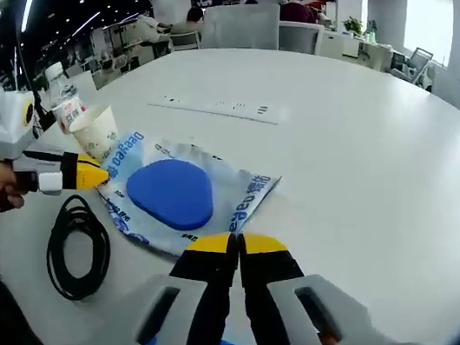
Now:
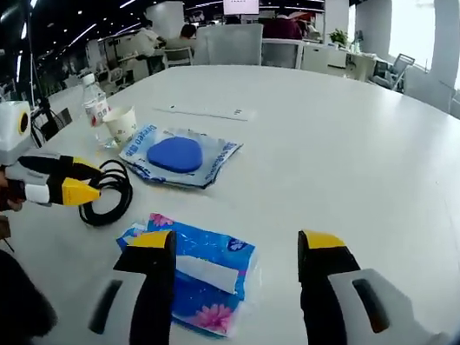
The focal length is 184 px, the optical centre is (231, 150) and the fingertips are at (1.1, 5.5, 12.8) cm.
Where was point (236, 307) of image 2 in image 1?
out of view
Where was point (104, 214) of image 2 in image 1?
[78, 279]
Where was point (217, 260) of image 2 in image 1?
out of view
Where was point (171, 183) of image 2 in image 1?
[158, 250]
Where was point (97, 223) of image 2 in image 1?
[70, 295]
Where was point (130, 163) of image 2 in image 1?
[104, 198]
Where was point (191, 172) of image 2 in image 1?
[193, 232]
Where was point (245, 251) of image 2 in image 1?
out of view
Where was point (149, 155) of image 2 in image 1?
[129, 187]
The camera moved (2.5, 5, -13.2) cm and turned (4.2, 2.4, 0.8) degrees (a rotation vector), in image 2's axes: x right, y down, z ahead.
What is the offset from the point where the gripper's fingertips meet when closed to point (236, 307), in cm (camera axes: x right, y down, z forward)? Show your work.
Match in image 1: out of view, so can't triangulate
Depth ≈ 10.4 cm
Right of the camera ≈ 0.3 cm
Down from the camera ≈ 12.3 cm
From the fingertips = (right, down, depth) - fingertips = (0.3, 12.3, 10.4) - (1.1, 5.5, 12.8) = (-0.8, 6.8, -2.4) cm
Would the fingertips close on that exact spot? no
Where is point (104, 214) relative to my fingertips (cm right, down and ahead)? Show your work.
Match in image 1: (78, 279)
Lens distortion: too large to triangulate
Depth ≈ 21.5 cm
Right of the camera ≈ -19.2 cm
Down from the camera ≈ 9.6 cm
From the fingertips = (right, down, depth) - fingertips = (-19.2, 9.6, 21.5) - (1.1, 5.5, 12.8) = (-20.3, 4.1, 8.7) cm
Would the fingertips close on that exact spot? no
